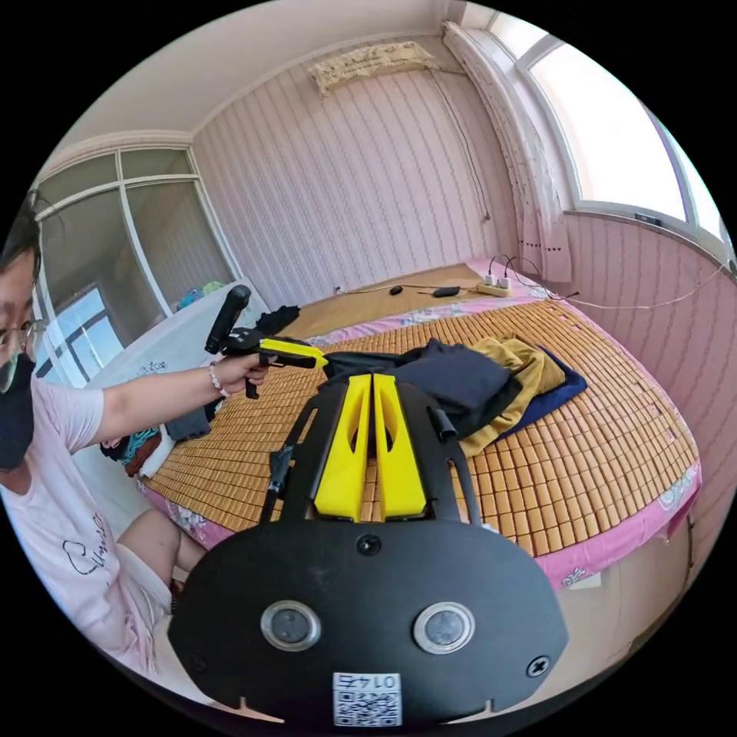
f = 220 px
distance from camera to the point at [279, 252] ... 1659 millimetres
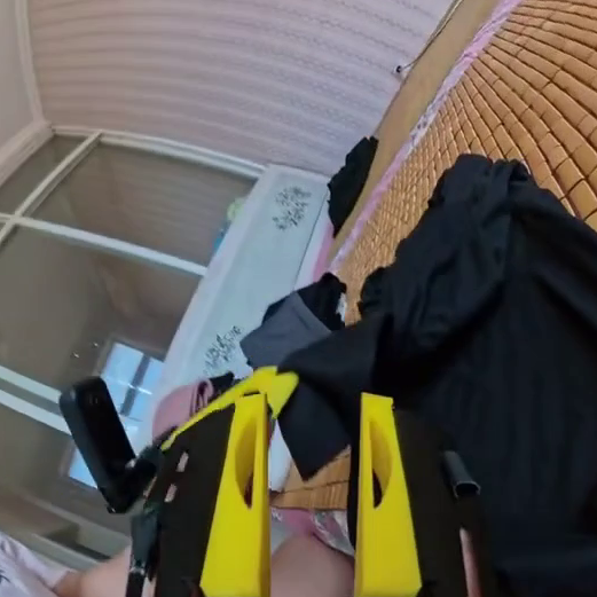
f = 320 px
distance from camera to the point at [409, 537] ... 54 millimetres
